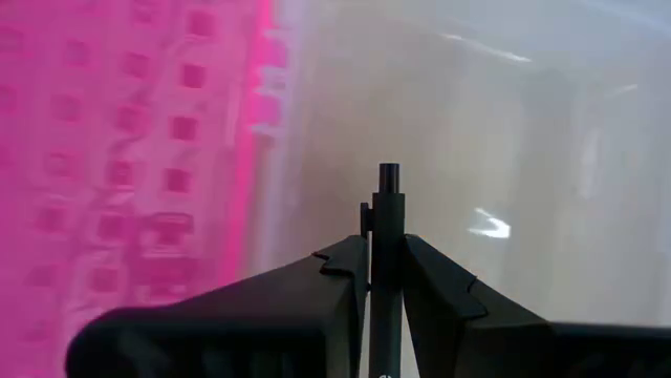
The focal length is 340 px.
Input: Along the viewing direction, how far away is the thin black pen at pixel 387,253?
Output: Close to 9.6 centimeters.
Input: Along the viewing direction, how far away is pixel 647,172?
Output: Close to 14.8 centimeters.
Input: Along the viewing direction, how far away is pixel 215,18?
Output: Close to 11.1 centimeters.
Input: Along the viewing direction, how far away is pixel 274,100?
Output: Close to 11.4 centimeters.
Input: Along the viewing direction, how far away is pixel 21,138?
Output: Close to 10.1 centimeters.
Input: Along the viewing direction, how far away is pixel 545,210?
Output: Close to 13.8 centimeters.
